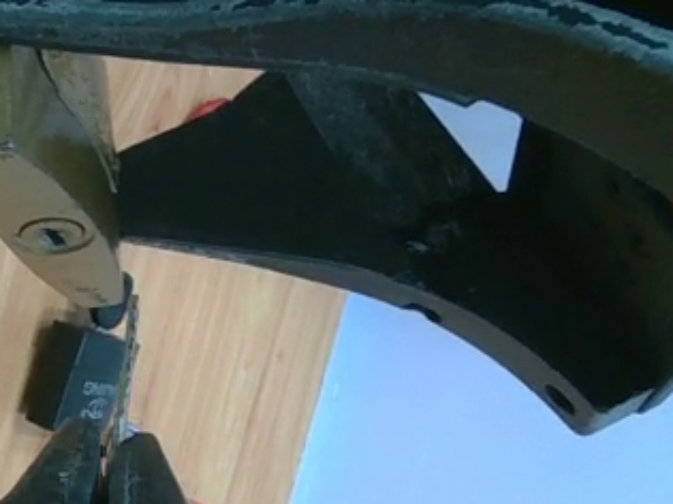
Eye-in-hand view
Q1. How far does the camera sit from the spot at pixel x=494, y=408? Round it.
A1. About 28 inches from the camera.

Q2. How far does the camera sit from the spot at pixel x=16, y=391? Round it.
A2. About 15 inches from the camera.

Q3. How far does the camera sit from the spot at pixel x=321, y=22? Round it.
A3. About 5 inches from the camera.

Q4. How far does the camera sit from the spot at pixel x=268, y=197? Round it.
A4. About 8 inches from the camera.

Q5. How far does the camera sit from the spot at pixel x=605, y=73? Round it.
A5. About 4 inches from the camera.

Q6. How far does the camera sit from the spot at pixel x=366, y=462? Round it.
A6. About 29 inches from the camera.

